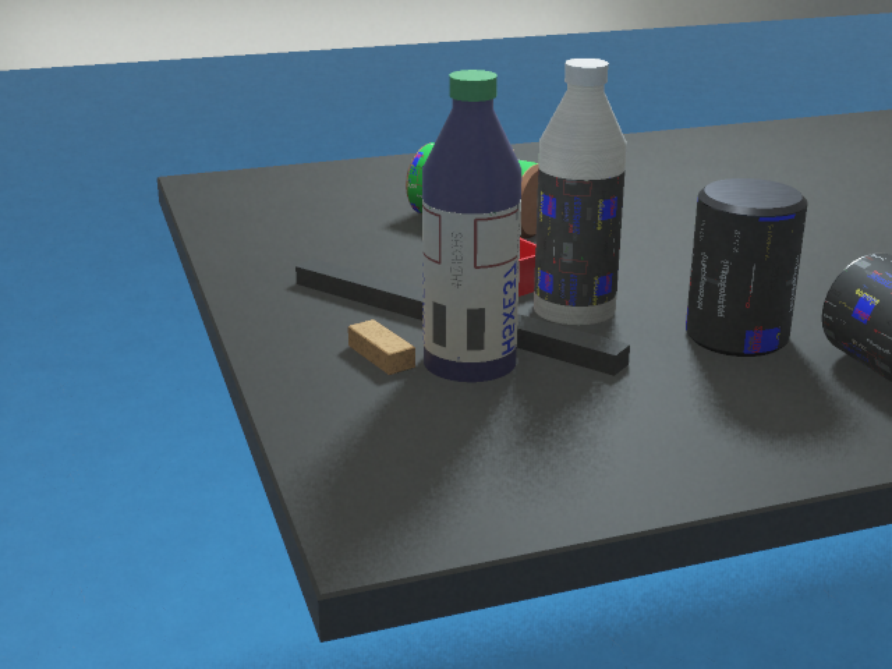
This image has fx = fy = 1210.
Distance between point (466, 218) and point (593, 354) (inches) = 5.5
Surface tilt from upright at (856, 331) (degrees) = 1
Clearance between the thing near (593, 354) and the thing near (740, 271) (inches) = 2.3
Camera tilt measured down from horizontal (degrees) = 25
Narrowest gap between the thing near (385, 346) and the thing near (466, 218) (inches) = 0.3
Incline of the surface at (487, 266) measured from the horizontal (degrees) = 90
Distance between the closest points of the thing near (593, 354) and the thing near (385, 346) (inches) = 1.9
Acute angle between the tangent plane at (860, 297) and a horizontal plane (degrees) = 57
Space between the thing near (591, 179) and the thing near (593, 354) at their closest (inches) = 1.3
